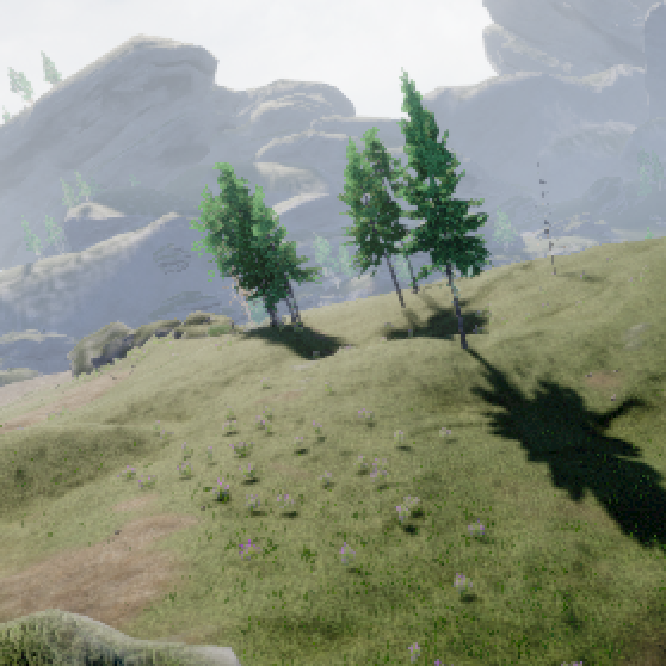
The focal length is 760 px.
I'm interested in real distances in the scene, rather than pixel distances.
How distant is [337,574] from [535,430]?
12.9 m

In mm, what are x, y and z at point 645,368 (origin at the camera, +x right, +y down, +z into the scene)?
(15319, 1819, 35473)

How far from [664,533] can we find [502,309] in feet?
91.6

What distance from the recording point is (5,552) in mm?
31064

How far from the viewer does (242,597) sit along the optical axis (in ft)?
72.7

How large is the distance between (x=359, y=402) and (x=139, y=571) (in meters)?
15.7

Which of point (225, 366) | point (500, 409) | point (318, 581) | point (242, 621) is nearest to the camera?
point (242, 621)

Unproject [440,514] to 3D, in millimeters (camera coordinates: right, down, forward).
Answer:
(3985, 6367, 27609)

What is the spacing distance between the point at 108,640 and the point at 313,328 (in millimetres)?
55552

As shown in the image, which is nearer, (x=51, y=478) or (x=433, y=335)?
(x=51, y=478)

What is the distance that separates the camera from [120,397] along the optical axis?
163 ft

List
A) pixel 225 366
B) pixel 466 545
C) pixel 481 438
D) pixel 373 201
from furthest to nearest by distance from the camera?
pixel 373 201, pixel 225 366, pixel 481 438, pixel 466 545

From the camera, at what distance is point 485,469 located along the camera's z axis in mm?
30537

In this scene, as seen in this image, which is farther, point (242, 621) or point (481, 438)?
point (481, 438)

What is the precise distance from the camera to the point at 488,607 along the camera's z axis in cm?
2221

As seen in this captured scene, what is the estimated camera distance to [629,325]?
40.0m

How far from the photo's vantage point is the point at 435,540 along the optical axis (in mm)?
25926

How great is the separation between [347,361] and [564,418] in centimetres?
1456

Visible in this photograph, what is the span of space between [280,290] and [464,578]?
3672cm

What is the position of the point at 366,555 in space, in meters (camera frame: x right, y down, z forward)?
(1.28, 6.90, 25.14)

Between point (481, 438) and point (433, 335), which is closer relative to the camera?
point (481, 438)

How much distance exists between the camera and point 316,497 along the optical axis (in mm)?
29816

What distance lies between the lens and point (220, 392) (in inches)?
1792
